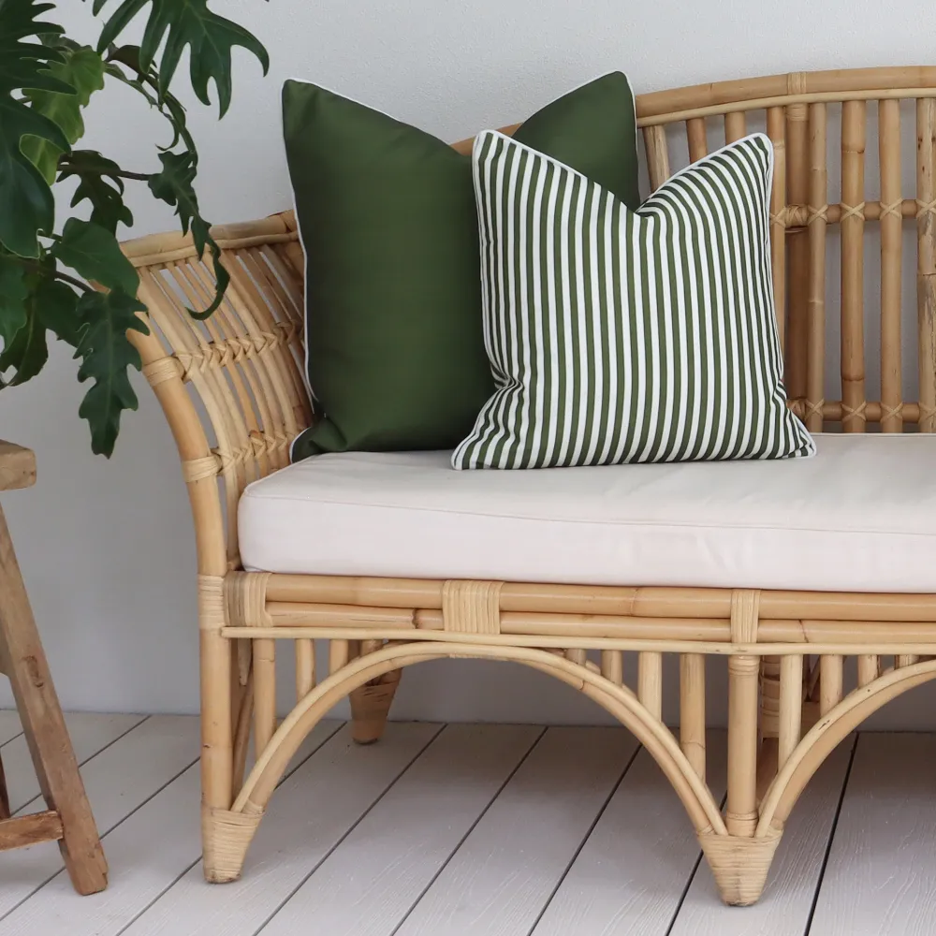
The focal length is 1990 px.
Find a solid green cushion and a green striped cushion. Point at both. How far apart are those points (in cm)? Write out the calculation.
Solid green cushion: at (412, 257), depth ≈ 287.7 cm
Green striped cushion: at (629, 316), depth ≈ 269.9 cm
Difference in the image plane ≈ 31.6 cm
Depth difference = 287.7 − 269.9 = 17.8 cm
Total distance = √(difference in the image plane² + depth difference²) = √(31.6² + 17.8²) = 36.3 cm
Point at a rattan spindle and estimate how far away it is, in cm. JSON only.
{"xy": [889, 264], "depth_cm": 304.8}
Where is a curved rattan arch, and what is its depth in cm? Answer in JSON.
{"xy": [442, 650], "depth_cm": 257.6}
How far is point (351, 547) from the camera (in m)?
2.590
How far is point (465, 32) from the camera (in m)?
3.226
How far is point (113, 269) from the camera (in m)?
2.515
